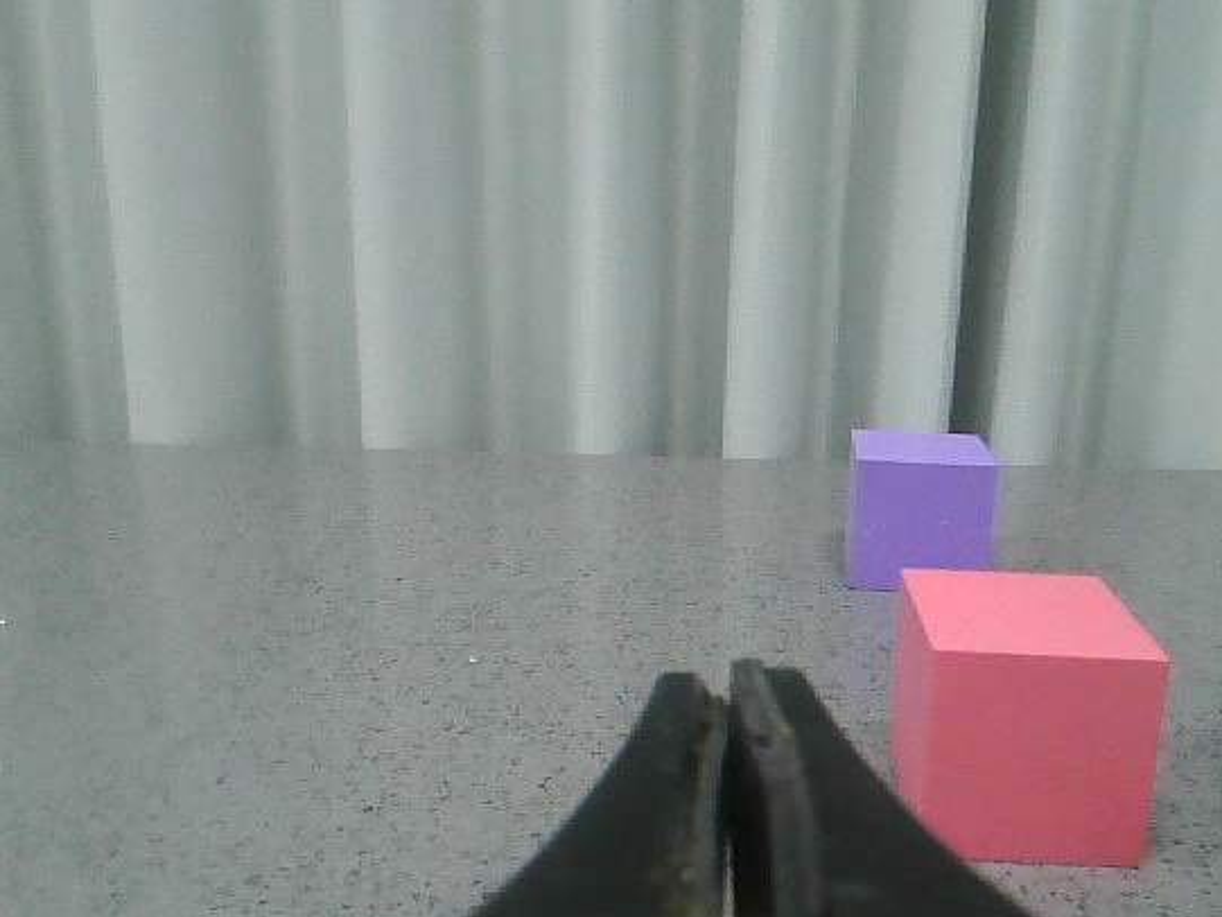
Is a rightward sweep from the image centre the one that risks meeting the red block @ 1031,683?
yes
To centre the purple cube @ 927,486 in the frame, would a left or right pan of the camera help?
right
If a pan meant to centre the red block @ 1031,683 went the right way but far too far, which edge of the view would the red block @ 1031,683 drift toward, right or left?
left
